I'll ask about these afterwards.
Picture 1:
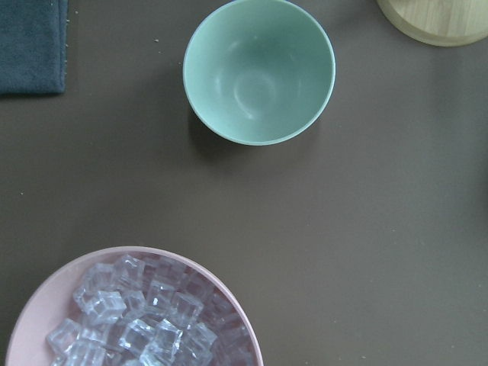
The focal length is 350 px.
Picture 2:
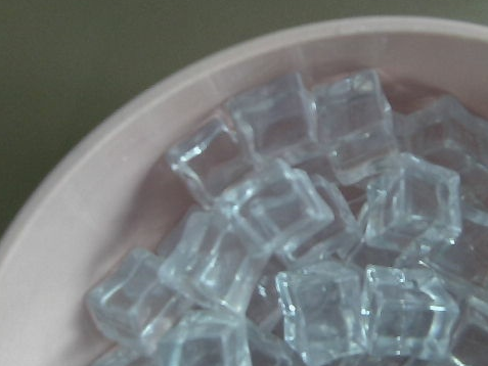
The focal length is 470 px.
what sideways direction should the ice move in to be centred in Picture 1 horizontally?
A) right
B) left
A
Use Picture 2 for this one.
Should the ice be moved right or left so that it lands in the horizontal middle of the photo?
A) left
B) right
B
